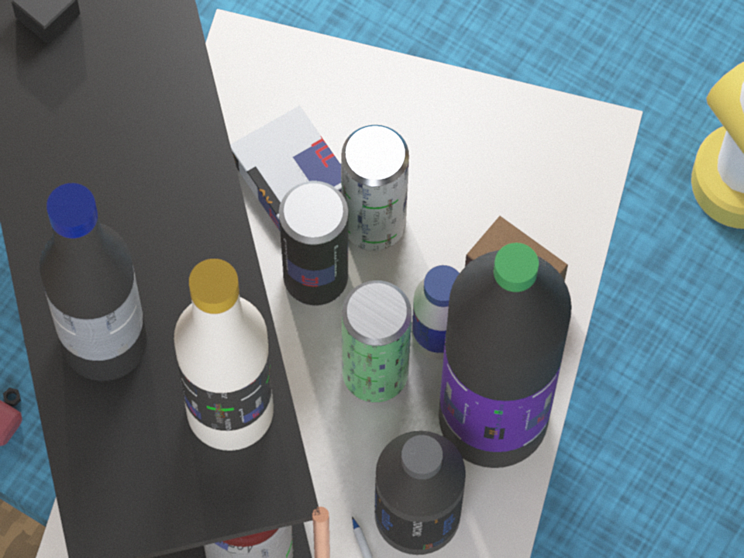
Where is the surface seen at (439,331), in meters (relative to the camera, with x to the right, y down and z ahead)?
(0.052, 0.041, 2.002)

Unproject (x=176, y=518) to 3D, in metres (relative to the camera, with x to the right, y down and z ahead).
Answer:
(-0.134, 0.163, 1.749)

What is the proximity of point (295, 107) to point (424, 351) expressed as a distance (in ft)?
0.770

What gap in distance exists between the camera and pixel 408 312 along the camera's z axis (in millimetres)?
1932

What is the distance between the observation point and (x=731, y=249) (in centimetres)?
209.9

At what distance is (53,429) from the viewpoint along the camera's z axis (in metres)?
1.773

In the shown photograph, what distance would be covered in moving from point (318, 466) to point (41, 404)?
31.3 centimetres

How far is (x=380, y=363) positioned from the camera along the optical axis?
1.960m

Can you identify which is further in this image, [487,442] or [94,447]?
[487,442]

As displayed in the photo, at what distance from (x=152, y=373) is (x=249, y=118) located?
1.336 ft

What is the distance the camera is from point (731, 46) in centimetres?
217.1

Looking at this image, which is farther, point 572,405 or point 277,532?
point 572,405

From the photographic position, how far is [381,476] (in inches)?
75.20

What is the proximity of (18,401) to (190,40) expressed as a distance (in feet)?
1.132

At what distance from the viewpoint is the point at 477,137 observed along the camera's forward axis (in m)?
2.136

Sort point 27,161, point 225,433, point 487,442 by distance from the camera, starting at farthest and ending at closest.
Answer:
point 487,442 → point 27,161 → point 225,433

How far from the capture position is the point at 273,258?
2092mm
